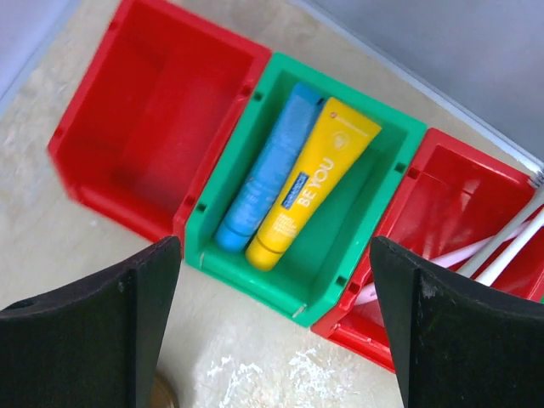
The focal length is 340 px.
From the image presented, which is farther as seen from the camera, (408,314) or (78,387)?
(408,314)

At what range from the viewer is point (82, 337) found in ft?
0.245

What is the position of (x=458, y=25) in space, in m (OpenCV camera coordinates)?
(0.135, -0.137, 0.246)

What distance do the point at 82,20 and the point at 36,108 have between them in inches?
3.89

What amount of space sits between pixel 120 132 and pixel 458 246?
32.2 centimetres

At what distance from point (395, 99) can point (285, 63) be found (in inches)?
5.03

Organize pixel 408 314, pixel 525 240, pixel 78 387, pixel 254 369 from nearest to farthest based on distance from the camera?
pixel 78 387, pixel 408 314, pixel 525 240, pixel 254 369

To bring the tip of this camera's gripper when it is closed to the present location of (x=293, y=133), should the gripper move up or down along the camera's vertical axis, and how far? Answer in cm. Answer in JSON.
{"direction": "up", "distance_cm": 7.2}

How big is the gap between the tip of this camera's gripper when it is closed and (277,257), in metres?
0.137

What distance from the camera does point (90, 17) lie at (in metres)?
0.330

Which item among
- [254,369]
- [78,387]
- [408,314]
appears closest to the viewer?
[78,387]

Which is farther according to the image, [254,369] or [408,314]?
[254,369]

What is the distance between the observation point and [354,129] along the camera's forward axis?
0.239 metres

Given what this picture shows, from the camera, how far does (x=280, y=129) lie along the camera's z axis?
0.254m

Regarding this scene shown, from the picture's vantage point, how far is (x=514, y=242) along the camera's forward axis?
23.0 centimetres

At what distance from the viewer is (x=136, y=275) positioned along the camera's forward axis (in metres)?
0.102

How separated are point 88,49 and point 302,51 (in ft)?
0.698

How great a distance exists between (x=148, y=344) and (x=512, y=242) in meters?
0.242

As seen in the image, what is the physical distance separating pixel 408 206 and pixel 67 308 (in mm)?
284

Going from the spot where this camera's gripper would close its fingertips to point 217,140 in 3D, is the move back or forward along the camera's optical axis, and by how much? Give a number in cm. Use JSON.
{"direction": "forward", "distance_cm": 9.2}

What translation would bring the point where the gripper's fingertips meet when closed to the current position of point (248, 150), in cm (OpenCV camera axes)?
(-2.1, -6.0, 10.3)

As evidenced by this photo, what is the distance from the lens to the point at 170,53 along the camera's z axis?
297mm

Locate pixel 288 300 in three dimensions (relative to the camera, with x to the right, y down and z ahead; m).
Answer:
(0.009, 0.074, 0.269)

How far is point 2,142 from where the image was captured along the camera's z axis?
0.334 meters

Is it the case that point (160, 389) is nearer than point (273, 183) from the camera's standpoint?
No

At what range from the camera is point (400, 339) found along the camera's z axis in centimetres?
11.4

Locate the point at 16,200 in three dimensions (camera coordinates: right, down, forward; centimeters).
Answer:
(-26.3, -0.8, 33.2)
